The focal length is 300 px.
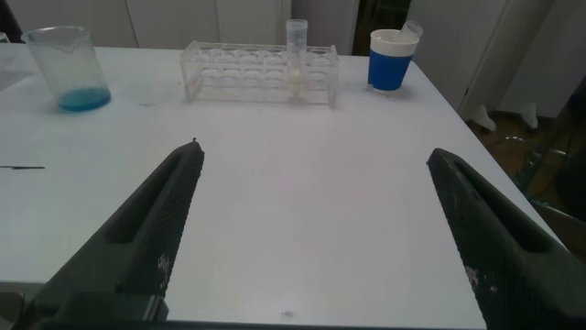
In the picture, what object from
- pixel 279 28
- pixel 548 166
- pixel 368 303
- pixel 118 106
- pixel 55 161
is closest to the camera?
pixel 368 303

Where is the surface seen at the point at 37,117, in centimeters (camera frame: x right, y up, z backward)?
(-37.2, 7.4, -43.3)

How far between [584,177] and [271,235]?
1.479 metres

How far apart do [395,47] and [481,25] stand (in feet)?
4.059

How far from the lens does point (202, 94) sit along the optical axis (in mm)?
492

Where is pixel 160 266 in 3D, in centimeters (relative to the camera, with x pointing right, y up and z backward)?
(-3.6, -2.7, -8.3)

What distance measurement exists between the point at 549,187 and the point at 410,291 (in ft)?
4.818

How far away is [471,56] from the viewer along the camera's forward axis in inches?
56.77

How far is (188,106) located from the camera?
18.45 inches

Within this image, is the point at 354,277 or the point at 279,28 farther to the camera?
the point at 279,28

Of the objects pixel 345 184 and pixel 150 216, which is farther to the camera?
pixel 345 184

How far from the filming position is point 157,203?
0.086m

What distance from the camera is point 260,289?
9.77 inches

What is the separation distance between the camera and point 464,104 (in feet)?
5.203

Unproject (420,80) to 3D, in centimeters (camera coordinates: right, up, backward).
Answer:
(25.1, 17.0, -57.1)

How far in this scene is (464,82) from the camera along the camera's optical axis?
152.5 cm

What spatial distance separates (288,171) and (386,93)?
0.270 metres

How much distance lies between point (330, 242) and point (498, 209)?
20.8cm

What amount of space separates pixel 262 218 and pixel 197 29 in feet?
4.196

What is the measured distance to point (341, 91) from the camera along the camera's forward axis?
52.6 cm

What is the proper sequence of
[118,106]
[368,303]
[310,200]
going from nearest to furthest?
[368,303] → [310,200] → [118,106]

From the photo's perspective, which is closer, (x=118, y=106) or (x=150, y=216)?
(x=150, y=216)

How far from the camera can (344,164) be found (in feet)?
1.220
